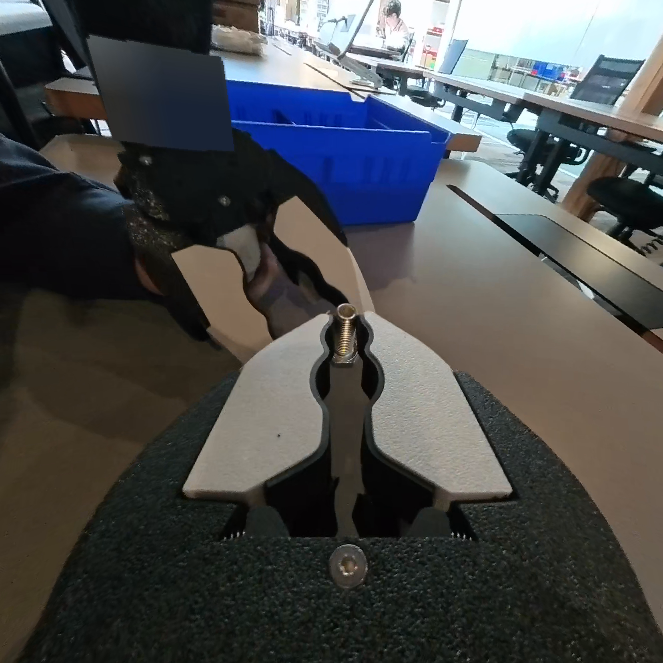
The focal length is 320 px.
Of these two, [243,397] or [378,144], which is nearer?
[243,397]

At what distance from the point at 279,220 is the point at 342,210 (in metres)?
0.21

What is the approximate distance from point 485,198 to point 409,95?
4473mm

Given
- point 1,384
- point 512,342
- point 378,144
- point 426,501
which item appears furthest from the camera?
point 378,144

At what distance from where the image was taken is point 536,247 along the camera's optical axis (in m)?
0.41

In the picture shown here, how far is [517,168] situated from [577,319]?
435.8 cm

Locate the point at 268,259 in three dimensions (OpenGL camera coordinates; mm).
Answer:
(-41, 48, -222)

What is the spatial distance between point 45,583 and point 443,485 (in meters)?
0.17

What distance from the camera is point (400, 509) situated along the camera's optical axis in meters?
0.07

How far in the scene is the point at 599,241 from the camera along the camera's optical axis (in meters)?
0.45

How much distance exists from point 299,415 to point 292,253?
0.379ft

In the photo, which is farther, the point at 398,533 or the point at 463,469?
the point at 398,533

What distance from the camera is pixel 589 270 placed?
37.6 centimetres

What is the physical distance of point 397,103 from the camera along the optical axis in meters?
0.88

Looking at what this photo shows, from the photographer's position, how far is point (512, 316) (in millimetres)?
292

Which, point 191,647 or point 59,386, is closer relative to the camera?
point 191,647

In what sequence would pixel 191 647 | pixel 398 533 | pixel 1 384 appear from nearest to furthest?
1. pixel 191 647
2. pixel 398 533
3. pixel 1 384

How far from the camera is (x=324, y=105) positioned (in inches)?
18.57

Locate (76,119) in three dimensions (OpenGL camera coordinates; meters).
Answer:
(-0.375, 0.313, -0.512)

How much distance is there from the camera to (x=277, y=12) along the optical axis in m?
4.95

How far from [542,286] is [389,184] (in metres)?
0.20

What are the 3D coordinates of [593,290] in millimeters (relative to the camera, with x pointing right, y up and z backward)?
(293, 45, -345)

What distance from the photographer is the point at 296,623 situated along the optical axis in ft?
0.14
